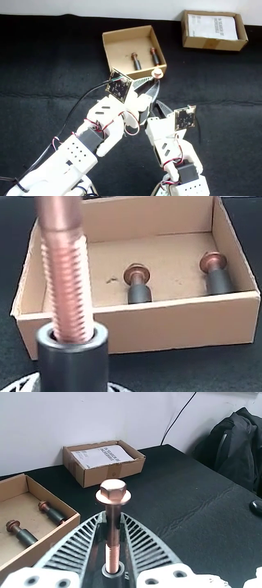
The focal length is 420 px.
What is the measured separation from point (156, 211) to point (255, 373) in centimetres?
18.6

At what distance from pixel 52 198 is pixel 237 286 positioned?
0.782 feet

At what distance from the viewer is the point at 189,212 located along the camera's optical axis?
0.401m

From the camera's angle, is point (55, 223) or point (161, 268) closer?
point (55, 223)

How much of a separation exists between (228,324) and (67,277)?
19.5 cm

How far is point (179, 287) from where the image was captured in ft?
1.131

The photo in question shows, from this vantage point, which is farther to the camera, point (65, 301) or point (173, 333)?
point (173, 333)

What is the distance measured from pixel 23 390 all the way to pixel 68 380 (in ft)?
0.061

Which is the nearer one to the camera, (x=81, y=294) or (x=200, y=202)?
(x=81, y=294)

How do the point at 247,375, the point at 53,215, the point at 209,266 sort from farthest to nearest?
the point at 209,266 > the point at 247,375 > the point at 53,215

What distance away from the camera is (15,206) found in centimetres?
51.2

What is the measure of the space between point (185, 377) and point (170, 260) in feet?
0.436

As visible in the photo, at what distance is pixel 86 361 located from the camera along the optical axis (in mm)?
109

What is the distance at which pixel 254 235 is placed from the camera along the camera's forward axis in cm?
40.2

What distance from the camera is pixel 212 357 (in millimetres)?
287

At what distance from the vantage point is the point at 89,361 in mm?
110

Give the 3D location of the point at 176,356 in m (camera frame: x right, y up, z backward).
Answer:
(0.031, -0.043, -0.290)

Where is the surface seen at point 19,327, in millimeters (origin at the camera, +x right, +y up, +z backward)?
(-77, -23, -287)

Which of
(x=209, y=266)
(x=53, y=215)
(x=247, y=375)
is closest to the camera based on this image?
(x=53, y=215)

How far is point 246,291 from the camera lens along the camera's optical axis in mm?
275

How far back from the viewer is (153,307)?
0.910ft

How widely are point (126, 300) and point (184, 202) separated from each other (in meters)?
0.116

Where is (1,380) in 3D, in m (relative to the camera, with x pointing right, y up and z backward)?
(-0.092, -0.061, -0.288)
